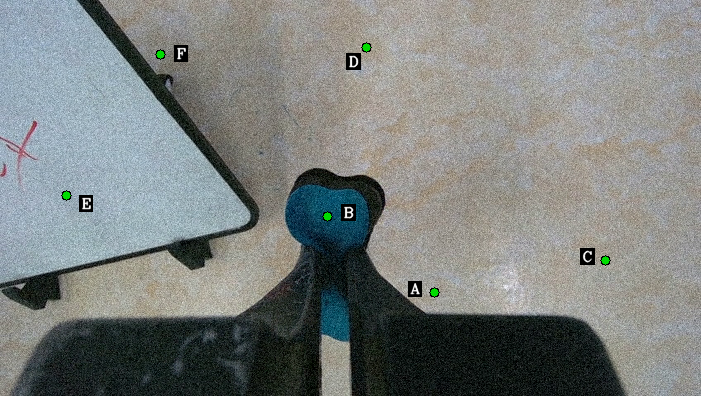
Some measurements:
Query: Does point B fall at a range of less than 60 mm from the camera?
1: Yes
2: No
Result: 2
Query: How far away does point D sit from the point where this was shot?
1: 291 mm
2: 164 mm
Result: 1
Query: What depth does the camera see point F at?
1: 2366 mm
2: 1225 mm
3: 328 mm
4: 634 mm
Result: 3
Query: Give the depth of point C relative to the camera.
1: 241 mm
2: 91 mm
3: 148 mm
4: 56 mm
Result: 1
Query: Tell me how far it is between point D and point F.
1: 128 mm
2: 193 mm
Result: 2
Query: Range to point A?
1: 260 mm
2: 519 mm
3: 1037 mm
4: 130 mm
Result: 1
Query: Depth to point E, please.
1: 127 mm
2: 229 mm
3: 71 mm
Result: 2
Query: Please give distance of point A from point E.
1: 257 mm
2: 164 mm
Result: 1
